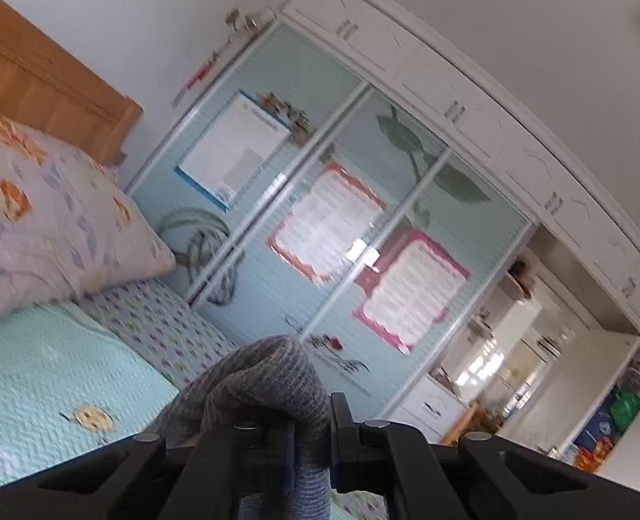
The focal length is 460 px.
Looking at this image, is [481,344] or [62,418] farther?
[481,344]

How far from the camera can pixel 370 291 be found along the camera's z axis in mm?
2727

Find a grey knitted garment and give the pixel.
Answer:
(273,381)

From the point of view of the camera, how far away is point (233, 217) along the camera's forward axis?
2.68m

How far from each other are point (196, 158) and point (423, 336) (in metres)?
1.74

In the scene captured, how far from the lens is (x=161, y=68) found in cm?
200.3

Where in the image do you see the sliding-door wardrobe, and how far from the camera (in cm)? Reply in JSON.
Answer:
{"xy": [340, 239], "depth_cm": 272.6}

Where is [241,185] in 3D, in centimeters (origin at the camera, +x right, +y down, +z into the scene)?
(-46.2, -44.4, 267.9)

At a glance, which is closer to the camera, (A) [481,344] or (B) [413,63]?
(B) [413,63]

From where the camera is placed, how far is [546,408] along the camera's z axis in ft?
10.22

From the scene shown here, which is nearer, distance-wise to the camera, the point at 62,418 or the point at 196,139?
the point at 62,418

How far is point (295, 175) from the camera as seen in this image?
8.840 ft

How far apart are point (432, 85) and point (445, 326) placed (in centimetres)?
149.3

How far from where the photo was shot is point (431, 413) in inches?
108.43

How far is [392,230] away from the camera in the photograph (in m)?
2.72

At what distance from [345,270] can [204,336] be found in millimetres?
1257

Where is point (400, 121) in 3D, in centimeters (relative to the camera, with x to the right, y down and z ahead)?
(49.3, -85.2, 272.4)

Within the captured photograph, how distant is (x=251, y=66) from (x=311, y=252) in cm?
120.9

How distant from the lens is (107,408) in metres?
0.79
